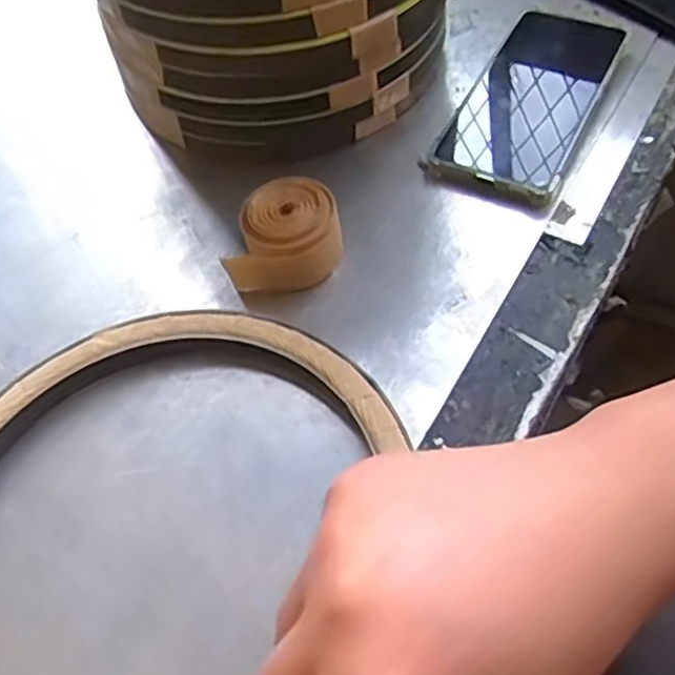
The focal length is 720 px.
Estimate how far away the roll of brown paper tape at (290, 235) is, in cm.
39.1
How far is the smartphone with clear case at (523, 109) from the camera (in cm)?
46.6
